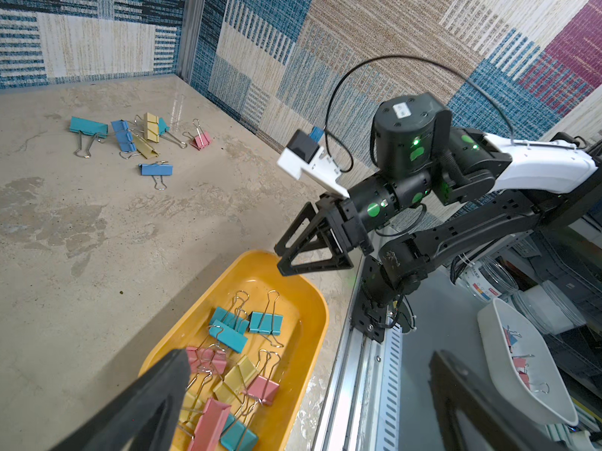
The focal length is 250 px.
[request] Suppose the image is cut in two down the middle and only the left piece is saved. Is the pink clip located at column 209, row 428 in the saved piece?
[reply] Yes
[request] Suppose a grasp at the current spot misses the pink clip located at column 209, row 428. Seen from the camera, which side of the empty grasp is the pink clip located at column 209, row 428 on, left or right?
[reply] Left
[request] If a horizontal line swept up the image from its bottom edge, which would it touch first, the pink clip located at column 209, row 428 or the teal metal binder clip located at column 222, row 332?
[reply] The pink clip
